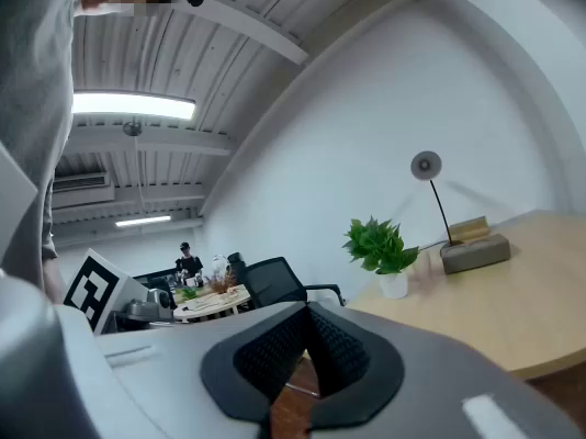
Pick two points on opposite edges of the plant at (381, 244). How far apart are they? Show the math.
True size ≈ 16.2 cm
Edge pixels: (368, 270), (391, 225)
Size in pixels = √((391 − 368)² + (270 − 225)²) = 51 px
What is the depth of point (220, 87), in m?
1.412
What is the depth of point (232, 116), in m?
1.912
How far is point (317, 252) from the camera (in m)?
1.548
